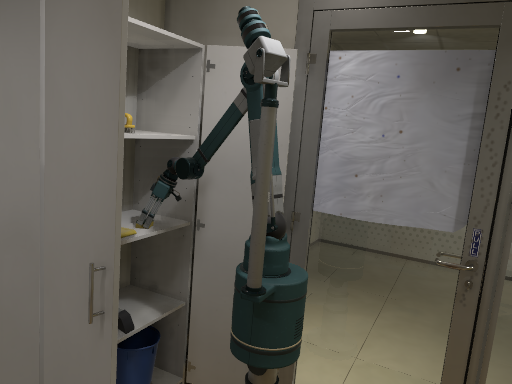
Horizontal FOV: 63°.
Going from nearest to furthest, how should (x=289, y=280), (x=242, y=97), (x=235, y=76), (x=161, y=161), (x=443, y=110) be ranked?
(x=289, y=280) < (x=242, y=97) < (x=443, y=110) < (x=235, y=76) < (x=161, y=161)

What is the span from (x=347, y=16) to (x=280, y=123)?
58.7 centimetres

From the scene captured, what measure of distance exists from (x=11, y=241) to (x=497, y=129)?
1.937 metres

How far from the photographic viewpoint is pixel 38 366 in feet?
4.818

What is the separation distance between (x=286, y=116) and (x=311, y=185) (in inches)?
14.83

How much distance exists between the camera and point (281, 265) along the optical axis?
1601 millimetres

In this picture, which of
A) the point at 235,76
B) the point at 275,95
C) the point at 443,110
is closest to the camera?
the point at 275,95

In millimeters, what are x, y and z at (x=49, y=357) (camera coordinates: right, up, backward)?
(-705, -565, -1417)

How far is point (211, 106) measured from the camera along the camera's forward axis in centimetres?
207.7

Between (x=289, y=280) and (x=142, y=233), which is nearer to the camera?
(x=289, y=280)

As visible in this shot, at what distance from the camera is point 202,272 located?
2.210 meters

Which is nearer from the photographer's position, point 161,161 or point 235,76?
point 235,76

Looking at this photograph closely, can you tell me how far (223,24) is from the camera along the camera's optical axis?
224.9cm

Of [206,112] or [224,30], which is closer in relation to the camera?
[206,112]

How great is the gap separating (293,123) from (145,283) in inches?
48.47

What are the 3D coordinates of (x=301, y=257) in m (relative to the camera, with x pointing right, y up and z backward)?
(0.240, -0.345, -2.188)

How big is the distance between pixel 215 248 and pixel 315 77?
39.68 inches

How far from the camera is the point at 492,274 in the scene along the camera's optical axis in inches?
70.55

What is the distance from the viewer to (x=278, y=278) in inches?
62.22

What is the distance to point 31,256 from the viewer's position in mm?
1423

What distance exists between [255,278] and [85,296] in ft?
1.768

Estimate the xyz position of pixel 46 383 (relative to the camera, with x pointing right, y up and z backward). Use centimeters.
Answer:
(-73.1, -66.8, -144.9)

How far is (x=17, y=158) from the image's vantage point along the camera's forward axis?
1.403 m
